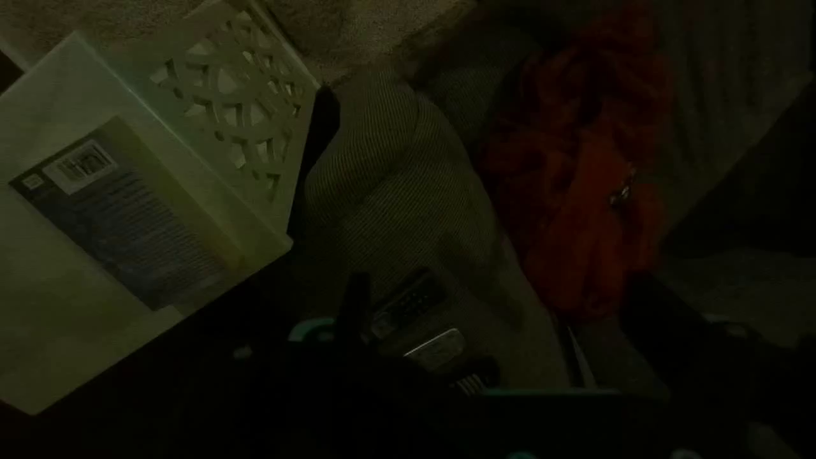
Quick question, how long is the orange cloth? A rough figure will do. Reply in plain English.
around 46 centimetres
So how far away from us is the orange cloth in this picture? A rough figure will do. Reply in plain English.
About 75 centimetres.
